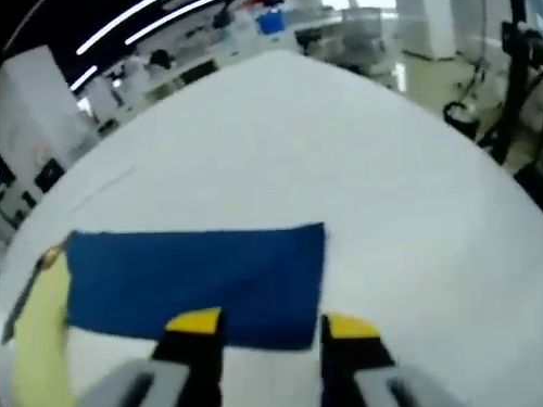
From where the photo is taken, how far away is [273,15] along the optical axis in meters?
1.739

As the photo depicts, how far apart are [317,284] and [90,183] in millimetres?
618

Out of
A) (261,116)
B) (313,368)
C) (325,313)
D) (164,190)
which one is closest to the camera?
(313,368)

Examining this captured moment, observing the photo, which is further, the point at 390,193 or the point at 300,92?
the point at 300,92

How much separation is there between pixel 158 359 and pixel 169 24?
738.7cm

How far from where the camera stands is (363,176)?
18.2 cm

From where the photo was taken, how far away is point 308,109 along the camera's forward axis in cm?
29.9

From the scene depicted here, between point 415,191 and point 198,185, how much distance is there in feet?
0.733

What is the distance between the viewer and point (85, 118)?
1828mm

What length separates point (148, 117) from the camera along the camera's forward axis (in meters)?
0.699

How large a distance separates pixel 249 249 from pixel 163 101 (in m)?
0.916

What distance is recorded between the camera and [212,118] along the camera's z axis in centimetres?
39.9

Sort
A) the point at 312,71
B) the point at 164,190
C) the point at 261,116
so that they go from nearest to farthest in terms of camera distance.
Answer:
1. the point at 164,190
2. the point at 261,116
3. the point at 312,71

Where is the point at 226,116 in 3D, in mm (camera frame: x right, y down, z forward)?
(-80, -156, 381)

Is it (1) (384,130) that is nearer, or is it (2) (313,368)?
(2) (313,368)

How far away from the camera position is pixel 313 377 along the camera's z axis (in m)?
0.095

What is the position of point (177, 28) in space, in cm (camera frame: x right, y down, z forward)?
(-266.8, -503.1, 467.5)

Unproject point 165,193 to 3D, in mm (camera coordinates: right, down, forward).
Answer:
(-136, -13, 270)

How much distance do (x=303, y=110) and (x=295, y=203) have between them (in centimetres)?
17.9

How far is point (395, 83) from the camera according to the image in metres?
2.224

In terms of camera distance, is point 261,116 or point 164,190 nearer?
point 164,190

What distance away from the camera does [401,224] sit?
14.0 cm

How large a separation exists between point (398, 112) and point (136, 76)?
8.264ft
